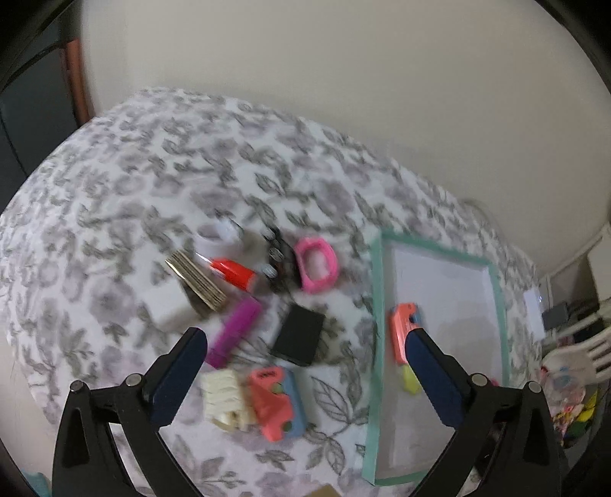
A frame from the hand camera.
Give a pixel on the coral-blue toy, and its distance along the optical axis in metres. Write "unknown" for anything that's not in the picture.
x=277, y=401, 0.177 m
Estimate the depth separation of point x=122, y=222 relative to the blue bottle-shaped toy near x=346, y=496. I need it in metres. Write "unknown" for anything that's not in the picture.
unknown
